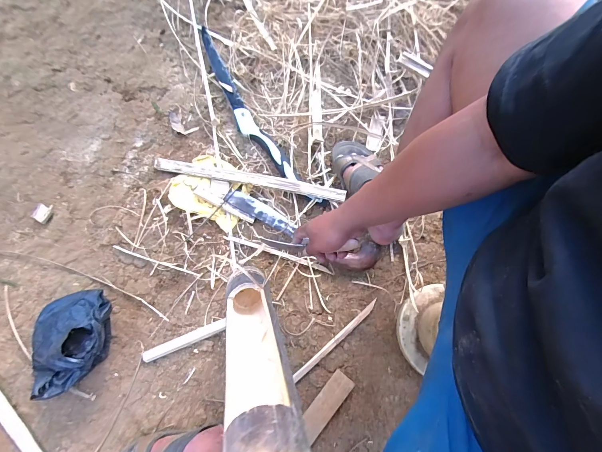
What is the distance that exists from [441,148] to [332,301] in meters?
0.46

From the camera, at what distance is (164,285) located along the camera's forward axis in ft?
2.30

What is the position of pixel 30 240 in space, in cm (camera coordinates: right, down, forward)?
(-66.5, 3.7, 74.3)

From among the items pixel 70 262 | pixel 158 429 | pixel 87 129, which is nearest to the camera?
pixel 158 429

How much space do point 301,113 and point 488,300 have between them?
65.8cm

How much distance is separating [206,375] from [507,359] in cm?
62.0

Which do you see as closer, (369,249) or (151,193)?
(369,249)

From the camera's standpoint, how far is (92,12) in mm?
918

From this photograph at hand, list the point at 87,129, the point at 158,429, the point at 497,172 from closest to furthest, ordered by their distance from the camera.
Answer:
the point at 497,172 < the point at 158,429 < the point at 87,129

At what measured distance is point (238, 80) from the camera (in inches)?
31.78

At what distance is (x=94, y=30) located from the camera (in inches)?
35.35

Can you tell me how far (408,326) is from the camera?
62.7cm

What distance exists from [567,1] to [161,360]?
85.8 cm

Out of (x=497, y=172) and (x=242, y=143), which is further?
(x=242, y=143)

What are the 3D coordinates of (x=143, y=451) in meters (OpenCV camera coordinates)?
(-0.304, 0.436, 0.583)

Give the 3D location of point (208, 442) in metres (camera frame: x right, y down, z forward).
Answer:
(-0.168, 0.394, 0.550)

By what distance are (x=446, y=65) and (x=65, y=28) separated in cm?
109.1

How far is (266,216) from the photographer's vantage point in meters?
0.72

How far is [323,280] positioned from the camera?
2.291 ft

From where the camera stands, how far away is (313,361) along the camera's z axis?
0.65m

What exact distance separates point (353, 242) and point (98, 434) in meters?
0.67

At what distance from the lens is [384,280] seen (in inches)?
26.87

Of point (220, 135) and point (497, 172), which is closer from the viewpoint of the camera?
point (497, 172)
